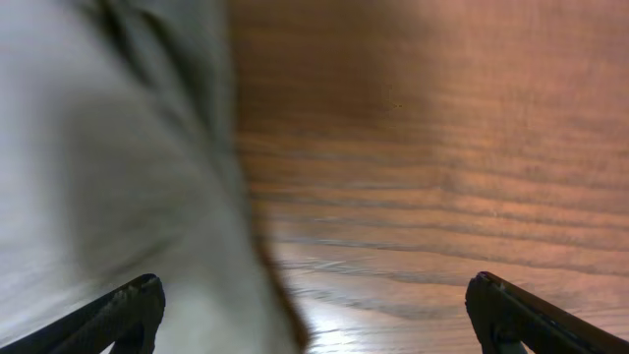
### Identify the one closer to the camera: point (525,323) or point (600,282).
point (525,323)

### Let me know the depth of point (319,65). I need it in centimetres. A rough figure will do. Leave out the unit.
14

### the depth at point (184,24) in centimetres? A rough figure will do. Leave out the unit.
13

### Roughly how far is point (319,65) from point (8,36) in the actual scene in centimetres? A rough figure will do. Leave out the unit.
12

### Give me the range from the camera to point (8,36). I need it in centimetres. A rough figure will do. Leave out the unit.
12

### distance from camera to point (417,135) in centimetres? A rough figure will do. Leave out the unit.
15

